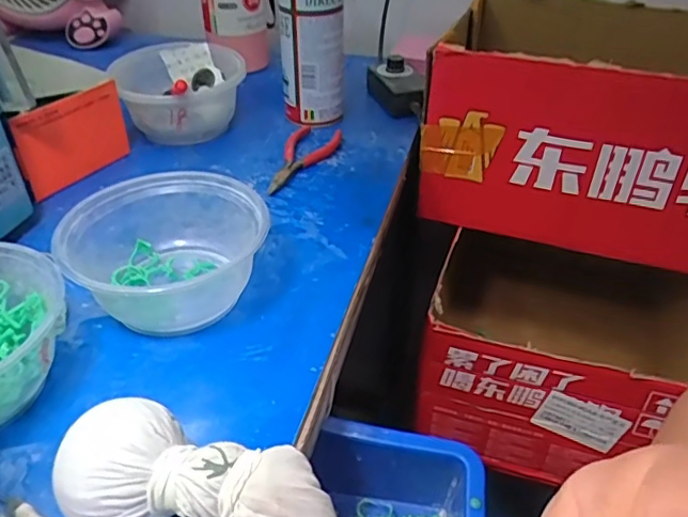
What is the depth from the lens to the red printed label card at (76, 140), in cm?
53.7
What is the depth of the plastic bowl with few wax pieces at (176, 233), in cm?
41.5
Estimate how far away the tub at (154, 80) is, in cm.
62.1
